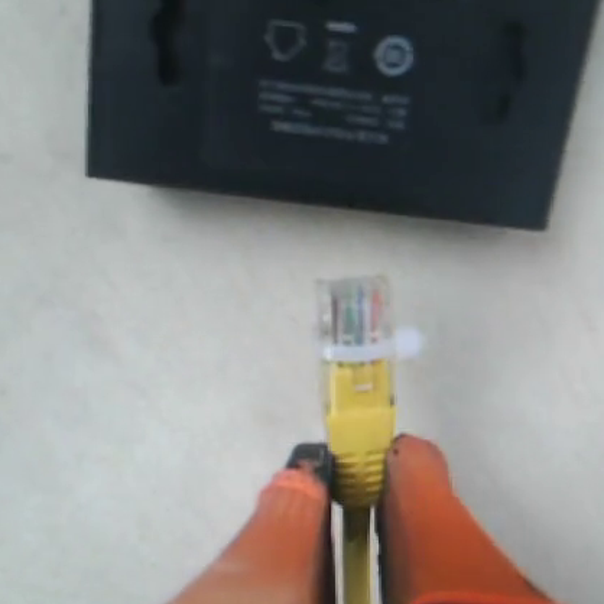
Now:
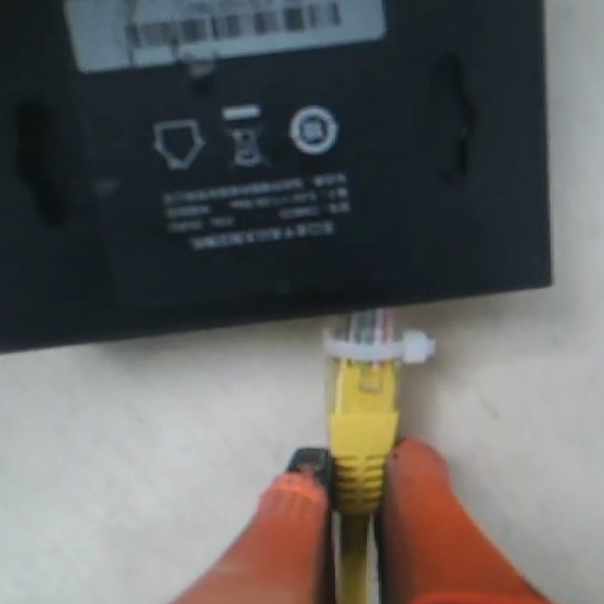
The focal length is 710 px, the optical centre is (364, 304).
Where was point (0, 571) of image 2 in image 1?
[147, 429]
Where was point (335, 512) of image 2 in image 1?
moved
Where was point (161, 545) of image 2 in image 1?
[282, 410]
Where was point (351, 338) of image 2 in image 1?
moved
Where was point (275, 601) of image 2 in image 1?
on the gripper
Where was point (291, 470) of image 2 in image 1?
on the gripper
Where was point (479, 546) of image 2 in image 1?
on the gripper
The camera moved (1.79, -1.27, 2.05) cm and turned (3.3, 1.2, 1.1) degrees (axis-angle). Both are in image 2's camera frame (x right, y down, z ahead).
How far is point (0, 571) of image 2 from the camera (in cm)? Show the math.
Same point in image 1: (147, 429)
Lens distortion: small
With the camera's turn undone = (147, 429) rotated by (-3.3, -1.2, -1.1) degrees = (131, 477)
Disparity in x = 131 - 0 = 131 px
Pixels from centre = 131 - 364 = -233 px
Depth = (focal length · move right - pixels from centre · move ahead) / disparity = (710 · 1.79 - (-233) · 2.05) / 131 = (1270.9 - (-477.65)) / 131 = 1748.55 / 131 = 13.3 cm
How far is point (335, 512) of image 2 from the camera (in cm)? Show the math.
Same point in image 1: it moved, so can't triangulate
Estimated depth ≈ 11.4 cm
